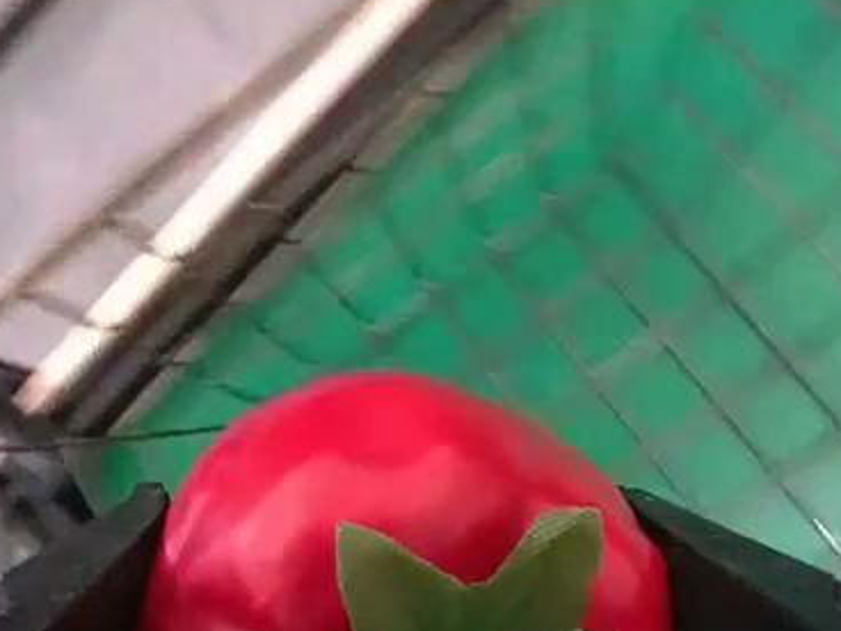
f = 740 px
(1) Are my fingertips within 90 mm of the red tomato at pixel x=403, y=588? Yes or no?
Solution: yes
